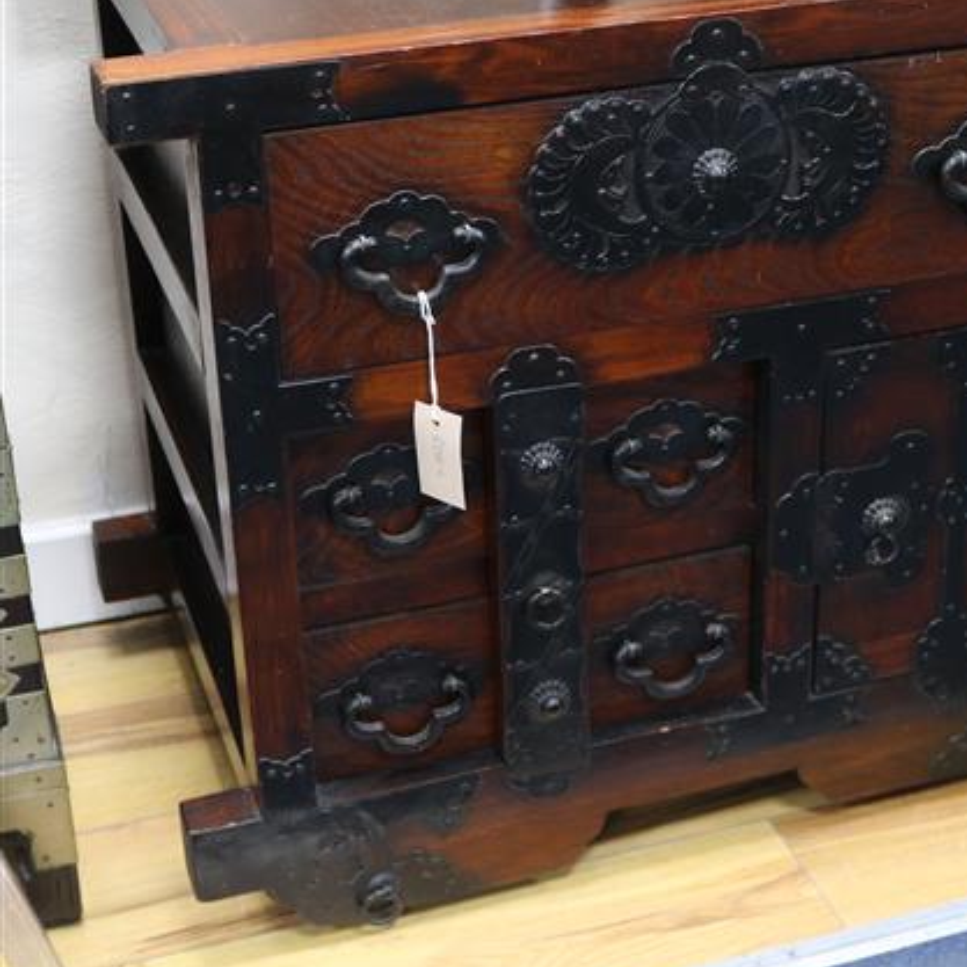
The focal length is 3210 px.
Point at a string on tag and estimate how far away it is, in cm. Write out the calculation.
Pixel: (432, 355)
Edge pixels: (423, 291), (437, 423)
Apparent size = sqrt((437 - 423)**2 + (423 - 291)**2) = 133 px
Actual size ~ 9.4 cm
Depth = focal length * actual size / apparent size = 3210 * 9.4 / 133 = 226.9 cm
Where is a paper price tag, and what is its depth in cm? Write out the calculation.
Pixel: (439, 455)
Edge pixels: (427, 404), (453, 506)
Apparent size = sqrt((453 - 427)**2 + (506 - 404)**2) = 105 px
Actual size ~ 7.6 cm
Depth = focal length * actual size / apparent size = 3210 * 7.6 / 105 = 232.3 cm
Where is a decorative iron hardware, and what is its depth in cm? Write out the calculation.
Pixel: (539, 566)
Edge pixels: (534, 349), (543, 794)
Apparent size = sqrt((543 - 534)**2 + (794 - 349)**2) = 445 px
Actual size ~ 33.2 cm
Depth = focal length * actual size / apparent size = 3210 * 33.2 / 445 = 239.5 cm
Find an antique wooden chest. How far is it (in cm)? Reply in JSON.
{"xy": [617, 369], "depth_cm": 235.6}
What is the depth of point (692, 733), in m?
2.499
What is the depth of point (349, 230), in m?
2.236
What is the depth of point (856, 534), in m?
2.482
